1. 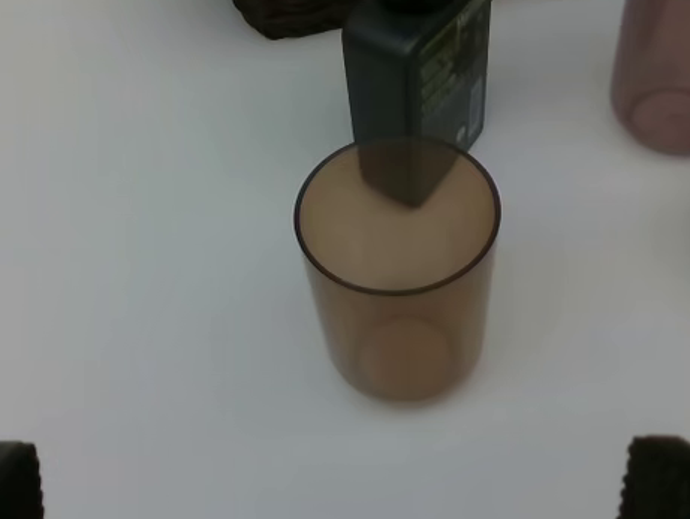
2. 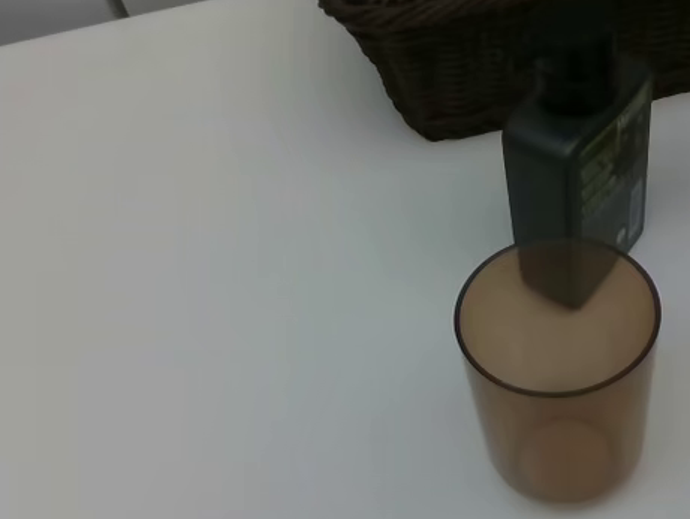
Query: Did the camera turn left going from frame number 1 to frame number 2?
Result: yes
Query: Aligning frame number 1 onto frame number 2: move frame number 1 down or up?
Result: down
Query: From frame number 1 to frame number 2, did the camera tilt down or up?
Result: up
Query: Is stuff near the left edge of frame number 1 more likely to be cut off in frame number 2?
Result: no
